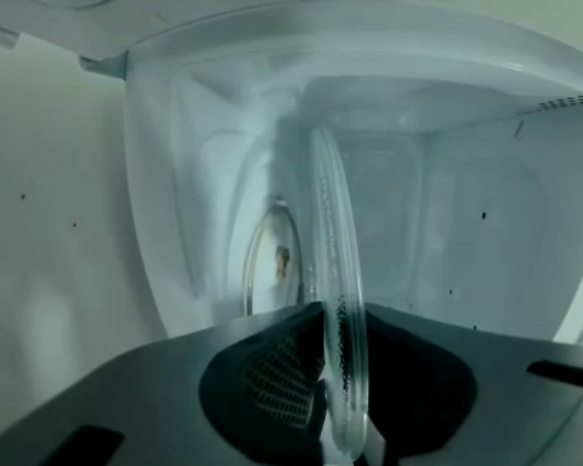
camera depth of the spot at pixel (x=411, y=187)	0.240 meters
the spot at pixel (x=259, y=330) vs the spot at pixel (x=469, y=359) nearer camera	The spot at pixel (x=469, y=359)
range the spot at pixel (x=259, y=330) to the spot at pixel (x=411, y=187)	0.245 meters
the spot at pixel (x=335, y=330) ↔ the spot at pixel (x=420, y=331) distance	0.042 meters
